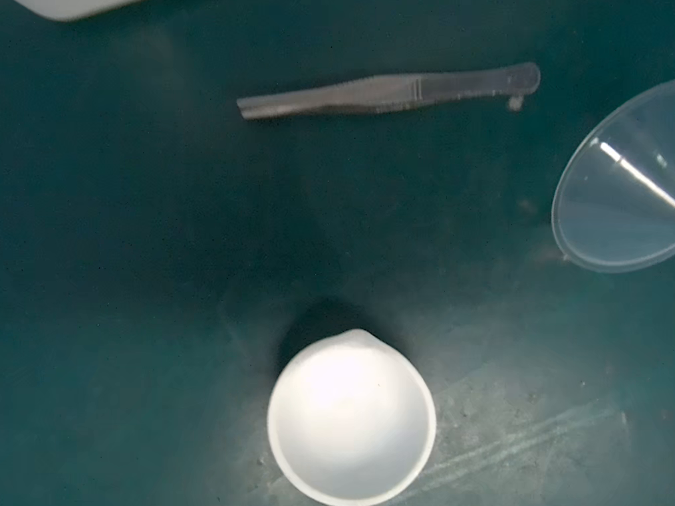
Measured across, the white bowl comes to 0.066 m.
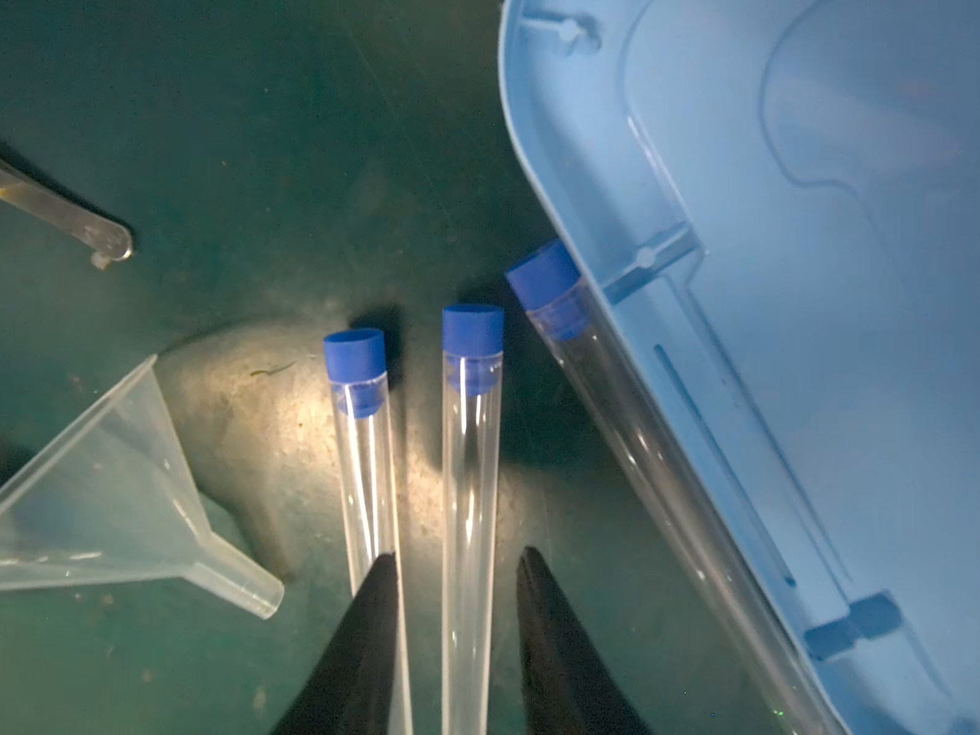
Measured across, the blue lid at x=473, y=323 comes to 0.015 m.
